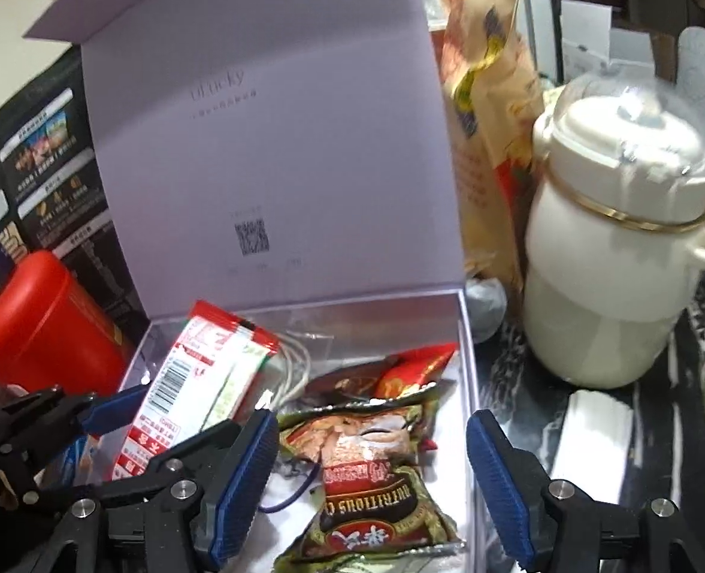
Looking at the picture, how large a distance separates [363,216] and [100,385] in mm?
210

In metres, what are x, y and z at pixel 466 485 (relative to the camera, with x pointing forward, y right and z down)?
(0.161, 0.058, 0.101)

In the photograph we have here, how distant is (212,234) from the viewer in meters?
0.205

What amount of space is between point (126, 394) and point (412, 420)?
0.136 m

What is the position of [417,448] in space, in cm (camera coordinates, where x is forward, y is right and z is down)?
(14.0, 2.6, 6.6)

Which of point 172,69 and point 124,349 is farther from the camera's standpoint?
point 124,349

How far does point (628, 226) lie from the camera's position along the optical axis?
0.362 feet

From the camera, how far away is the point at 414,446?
0.448ft

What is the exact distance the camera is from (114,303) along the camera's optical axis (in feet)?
0.855

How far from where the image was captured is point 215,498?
0.069 metres

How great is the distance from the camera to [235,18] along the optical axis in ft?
0.497

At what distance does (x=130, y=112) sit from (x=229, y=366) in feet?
0.560

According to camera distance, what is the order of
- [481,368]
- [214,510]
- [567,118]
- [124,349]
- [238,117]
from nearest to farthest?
[214,510], [567,118], [238,117], [481,368], [124,349]

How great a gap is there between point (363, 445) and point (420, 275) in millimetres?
96

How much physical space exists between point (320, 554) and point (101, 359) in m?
0.196

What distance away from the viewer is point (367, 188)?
0.178m

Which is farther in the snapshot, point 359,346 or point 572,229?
point 359,346

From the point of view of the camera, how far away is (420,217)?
17.9 cm

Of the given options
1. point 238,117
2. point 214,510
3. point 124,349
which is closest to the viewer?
point 214,510

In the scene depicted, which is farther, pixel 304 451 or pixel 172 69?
pixel 172 69

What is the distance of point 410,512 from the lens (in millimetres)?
121

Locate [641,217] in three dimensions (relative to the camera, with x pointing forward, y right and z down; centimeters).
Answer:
(10.5, 10.6, -2.8)

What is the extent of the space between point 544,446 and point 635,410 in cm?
6.5
